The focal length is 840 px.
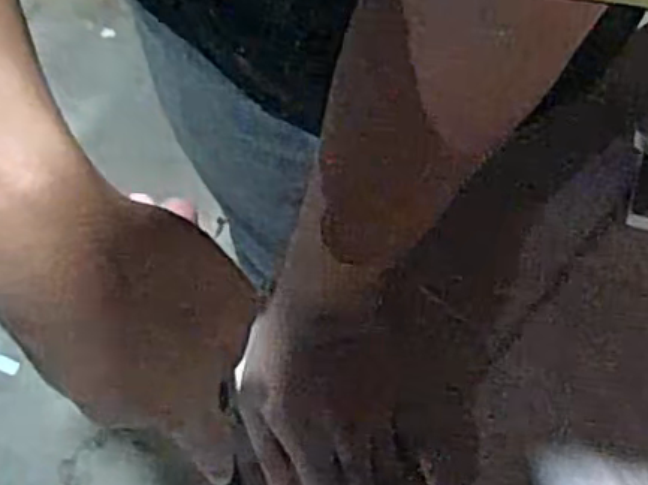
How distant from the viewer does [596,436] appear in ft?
1.620

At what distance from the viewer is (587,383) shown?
1.676 ft

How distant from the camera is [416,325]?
523 millimetres

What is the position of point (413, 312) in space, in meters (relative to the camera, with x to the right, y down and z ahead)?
(0.057, 0.044, 0.526)

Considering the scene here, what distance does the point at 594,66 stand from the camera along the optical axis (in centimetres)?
55.8

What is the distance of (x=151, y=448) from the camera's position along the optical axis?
128.9cm

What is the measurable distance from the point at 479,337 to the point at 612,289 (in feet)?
0.307

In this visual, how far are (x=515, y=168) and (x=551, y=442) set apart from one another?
183 millimetres

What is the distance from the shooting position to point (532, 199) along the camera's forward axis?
0.552 metres

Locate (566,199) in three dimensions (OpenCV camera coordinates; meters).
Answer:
(0.161, -0.029, 0.549)

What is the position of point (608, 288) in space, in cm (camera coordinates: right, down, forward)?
(18.5, 2.8, 52.8)

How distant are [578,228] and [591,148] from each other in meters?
0.054

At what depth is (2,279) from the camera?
27.1 cm

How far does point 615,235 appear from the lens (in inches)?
21.16

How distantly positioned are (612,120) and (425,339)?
0.636 ft

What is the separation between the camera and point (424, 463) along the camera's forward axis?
0.485m
